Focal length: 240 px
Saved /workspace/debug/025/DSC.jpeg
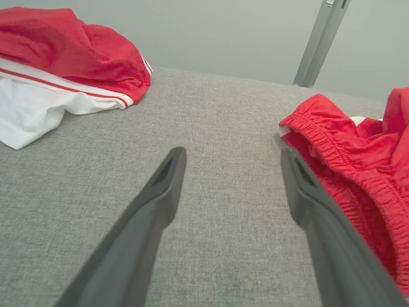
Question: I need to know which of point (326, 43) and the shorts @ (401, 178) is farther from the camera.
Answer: Point (326, 43)

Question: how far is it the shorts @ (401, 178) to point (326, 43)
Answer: 24.6 inches

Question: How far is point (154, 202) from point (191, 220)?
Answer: 4.5 inches

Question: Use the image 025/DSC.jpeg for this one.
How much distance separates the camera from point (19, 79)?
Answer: 10.2 inches

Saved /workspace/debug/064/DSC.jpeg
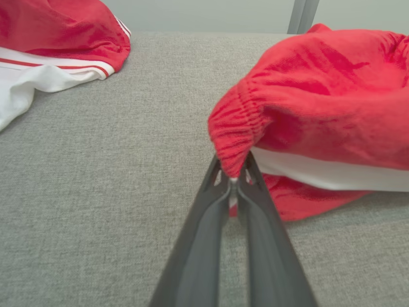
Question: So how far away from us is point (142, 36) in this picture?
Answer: 12.4 inches

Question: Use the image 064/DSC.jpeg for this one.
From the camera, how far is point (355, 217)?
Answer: 5.6 inches

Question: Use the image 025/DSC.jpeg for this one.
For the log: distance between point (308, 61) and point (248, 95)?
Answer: 17.6 inches

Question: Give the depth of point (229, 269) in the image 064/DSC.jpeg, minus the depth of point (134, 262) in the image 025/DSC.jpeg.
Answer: 2.4 inches

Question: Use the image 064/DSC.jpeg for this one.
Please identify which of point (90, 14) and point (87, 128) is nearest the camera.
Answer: Point (87, 128)

